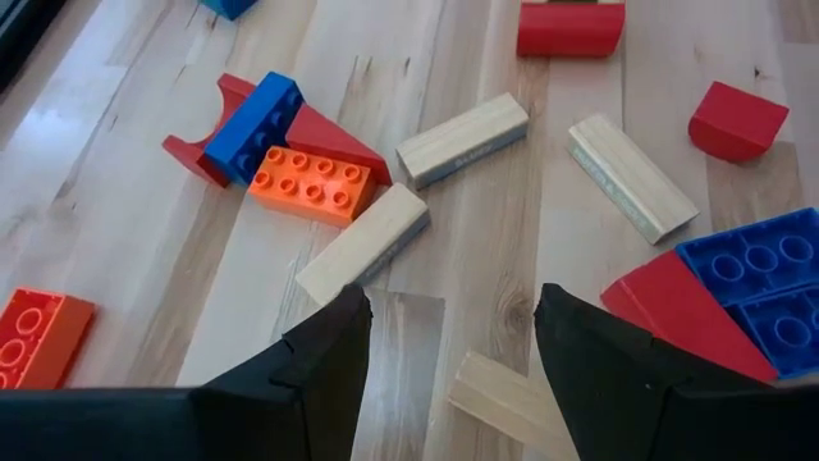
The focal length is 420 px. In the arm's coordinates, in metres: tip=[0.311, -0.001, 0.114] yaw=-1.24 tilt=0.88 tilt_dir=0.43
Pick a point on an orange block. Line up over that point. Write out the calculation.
Orange block: at (316, 187)
Where the gripper would land: (459, 376)
Gap right in the image ≈ -0.072 m
Gap up in the image ≈ 0.097 m
Image right, in the arm's axes = (cos(yaw), sin(yaw)) = (cos(-1.24), sin(-1.24)) = (0.325, -0.946)
Image up, in the arm's axes = (-sin(yaw), cos(yaw)) = (0.946, 0.325)
Move = gap right × image right + gap up × image up = -0.072 × (0.325, -0.946) + 0.097 × (0.946, 0.325) = (0.068, 0.100) m
Target = tip + move = (0.311, -0.001) + (0.068, 0.100) = (0.379, 0.099) m
Distance to move = √(0.068² + 0.100²) = 0.121 m
Lined up to begin with (within 0.02 m)? 0.121 ≥ 0.02, so no
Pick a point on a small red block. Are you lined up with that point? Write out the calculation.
Small red block: at (737, 121)
Where the gripper would land: (459, 376)
Gap right in the image ≈ 0.151 m
Gap up in the image ≈ 0.120 m
Image right, in the arm's axes = (cos(yaw), sin(yaw)) = (cos(-1.24), sin(-1.24)) = (0.325, -0.946)
Image up, in the arm's axes = (-sin(yaw), cos(yaw)) = (0.946, 0.325)
Move = gap right × image right + gap up × image up = 0.151 × (0.325, -0.946) + 0.120 × (0.946, 0.325) = (0.163, -0.104) m
Target = tip + move = (0.311, -0.001) + (0.163, -0.104) = (0.474, -0.105) m
Distance to move = √(0.163² + (-0.104)²) = 0.193 m
Lined up (within 0.02 m)? 0.193 ≥ 0.02, so no
